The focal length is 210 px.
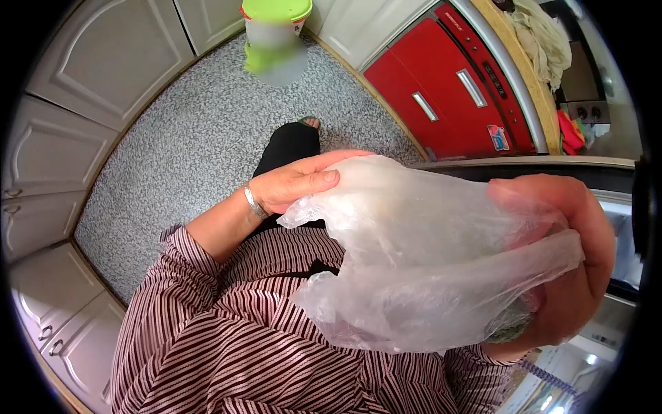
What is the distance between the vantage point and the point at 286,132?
46.5 cm

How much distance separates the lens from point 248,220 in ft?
0.95

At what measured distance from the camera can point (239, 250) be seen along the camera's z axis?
36.3cm

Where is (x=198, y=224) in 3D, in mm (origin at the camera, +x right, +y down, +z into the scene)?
(-186, 23, 271)

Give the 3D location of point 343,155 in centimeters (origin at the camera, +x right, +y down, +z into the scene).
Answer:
(2.4, -7.2, 28.2)

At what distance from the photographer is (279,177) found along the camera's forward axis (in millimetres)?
263

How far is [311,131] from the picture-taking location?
508mm

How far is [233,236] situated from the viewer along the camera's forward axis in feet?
0.94

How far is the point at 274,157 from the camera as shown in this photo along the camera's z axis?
18.01 inches

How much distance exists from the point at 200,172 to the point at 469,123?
109.2 cm

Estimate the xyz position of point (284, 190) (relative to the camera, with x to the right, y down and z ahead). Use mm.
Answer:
(-50, -22, 259)

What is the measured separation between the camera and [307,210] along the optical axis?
0.23 meters

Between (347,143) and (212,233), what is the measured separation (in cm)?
78.7

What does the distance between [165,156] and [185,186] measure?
178 mm

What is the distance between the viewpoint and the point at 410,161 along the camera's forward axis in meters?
1.04

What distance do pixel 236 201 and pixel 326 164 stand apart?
0.442ft
